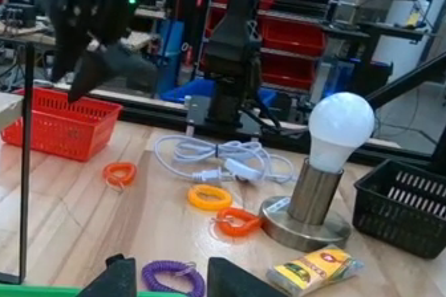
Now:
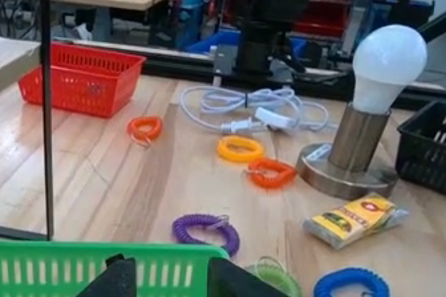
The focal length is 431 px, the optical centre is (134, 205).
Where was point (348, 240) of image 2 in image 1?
[307, 290]
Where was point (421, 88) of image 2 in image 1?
[378, 145]
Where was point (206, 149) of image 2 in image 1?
[177, 196]
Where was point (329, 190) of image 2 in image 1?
[288, 242]
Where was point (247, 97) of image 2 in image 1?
[218, 148]
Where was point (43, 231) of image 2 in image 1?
[15, 272]
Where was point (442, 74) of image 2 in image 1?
[402, 129]
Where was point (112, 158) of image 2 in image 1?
[86, 202]
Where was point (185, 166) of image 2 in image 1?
[156, 212]
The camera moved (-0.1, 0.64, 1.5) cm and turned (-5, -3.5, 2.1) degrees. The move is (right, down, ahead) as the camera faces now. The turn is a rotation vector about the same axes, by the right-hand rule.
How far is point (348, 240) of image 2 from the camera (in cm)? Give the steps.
In image 1: (307, 290)
Lens distortion: small
Without the rotation = (307, 290) rotated by (5, 3.5, -2.1) degrees = (338, 246)
Disparity in x = 338 - 348 = -10 px
Pixels from centre = 338 - 134 = 204 px
Depth = (focal length · move right - pixels from centre · move ahead) / disparity = (431 · (-0.1) - 204 · 1.5) / (-10) = (-43.1 - 306) / (-10) = -349.1 / (-10) = 34.9 cm
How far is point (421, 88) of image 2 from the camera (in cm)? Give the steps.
In image 1: (378, 145)
Lens distortion: small
Without the rotation = (378, 145) rotated by (5, 3.5, -2.1) degrees = (416, 93)
Disparity in x = 416 - 421 = -5 px, too small to triangulate
Estimated depth ≈ 70.8 cm
